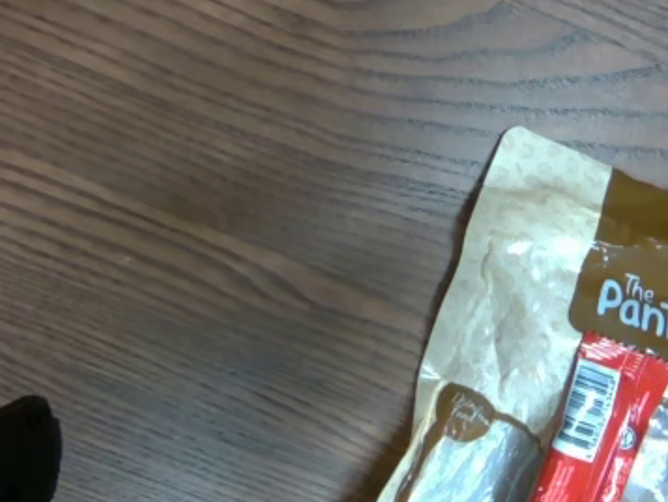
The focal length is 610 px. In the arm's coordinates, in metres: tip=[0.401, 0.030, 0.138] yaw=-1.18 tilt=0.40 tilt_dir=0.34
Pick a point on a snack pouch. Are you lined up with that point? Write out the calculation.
Snack pouch: at (599, 255)
Going straight down, the gripper lands at: (361, 281)
Error right in the picture ≈ 0.086 m
Error up in the picture ≈ 0.013 m
Picture right, in the arm's axes = (cos(yaw), sin(yaw)) = (cos(-1.18), sin(-1.18)) = (0.381, -0.925)
Picture up, in the arm's axes = (-sin(yaw), cos(yaw)) = (0.925, 0.381)
Move = error right × picture right + error up × picture up = 0.086 × (0.381, -0.925) + 0.013 × (0.925, 0.381) = (0.045, -0.075) m
Target = tip + move = (0.401, 0.030) + (0.045, -0.075) = (0.446, -0.045) m
Length of the move = √(0.045² + (-0.075)²) = 0.087 m
Lined up (within 0.02 m)? 0.087 ≥ 0.02, so no
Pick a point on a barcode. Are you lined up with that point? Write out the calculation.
Barcode: at (595, 381)
Going straight down, the gripper lands at: (361, 281)
Error right in the picture ≈ 0.082 m
Error up in the picture ≈ -0.029 m
Picture right, in the arm's axes = (cos(yaw), sin(yaw)) = (cos(-1.18), sin(-1.18)) = (0.381, -0.925)
Picture up, in the arm's axes = (-sin(yaw), cos(yaw)) = (0.925, 0.381)
Move = error right × picture right + error up × picture up = 0.082 × (0.381, -0.925) + (-0.029) × (0.925, 0.381) = (0.004, -0.087) m
Target = tip + move = (0.401, 0.030) + (0.004, -0.087) = (0.405, -0.057) m
Length of the move = √(0.004² + (-0.087)²) = 0.087 m
Lined up (within 0.02 m)? 0.087 ≥ 0.02, so no
